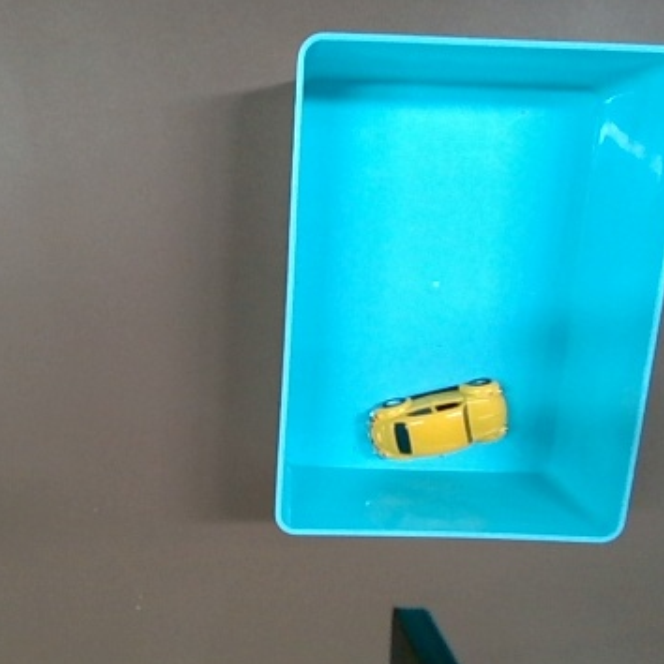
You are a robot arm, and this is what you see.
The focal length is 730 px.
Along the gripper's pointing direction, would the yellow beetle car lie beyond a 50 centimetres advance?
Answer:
no
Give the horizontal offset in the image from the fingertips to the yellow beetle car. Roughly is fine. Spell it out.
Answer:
right by seventeen centimetres
